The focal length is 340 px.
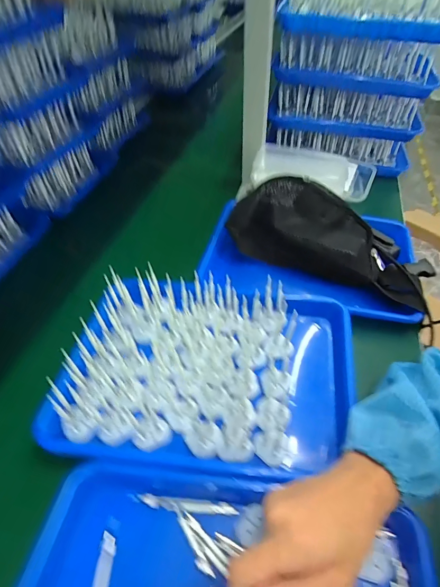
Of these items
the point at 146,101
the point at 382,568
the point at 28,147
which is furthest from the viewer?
the point at 146,101

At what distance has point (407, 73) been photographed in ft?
2.24

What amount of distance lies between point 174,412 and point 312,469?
0.523 feet

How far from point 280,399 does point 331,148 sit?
2.268 ft

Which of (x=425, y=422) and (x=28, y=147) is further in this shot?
(x=28, y=147)

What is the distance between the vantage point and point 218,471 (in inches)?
11.89

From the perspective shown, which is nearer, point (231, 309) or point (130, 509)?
point (130, 509)

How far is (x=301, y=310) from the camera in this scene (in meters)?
0.46

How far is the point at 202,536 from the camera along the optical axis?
0.28m

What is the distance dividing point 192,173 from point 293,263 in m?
0.42

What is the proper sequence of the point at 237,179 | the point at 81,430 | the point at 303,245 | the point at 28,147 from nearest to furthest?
the point at 81,430 → the point at 303,245 → the point at 28,147 → the point at 237,179

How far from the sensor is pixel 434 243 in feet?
4.31

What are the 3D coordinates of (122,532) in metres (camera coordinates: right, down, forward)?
(-0.090, 0.221, 0.292)

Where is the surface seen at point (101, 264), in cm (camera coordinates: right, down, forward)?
(-31.7, -6.8, 96.7)

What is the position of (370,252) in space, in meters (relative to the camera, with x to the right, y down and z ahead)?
(0.233, -0.060, 0.507)

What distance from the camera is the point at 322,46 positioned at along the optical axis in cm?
70.2

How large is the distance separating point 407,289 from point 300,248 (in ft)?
0.56

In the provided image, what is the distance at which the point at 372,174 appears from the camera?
721mm

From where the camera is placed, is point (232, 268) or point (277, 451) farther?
point (232, 268)

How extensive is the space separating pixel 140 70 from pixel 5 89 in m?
0.71

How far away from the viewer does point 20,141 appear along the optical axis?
62.9cm

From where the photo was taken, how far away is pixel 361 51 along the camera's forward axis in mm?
672

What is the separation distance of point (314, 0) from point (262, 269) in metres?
0.58
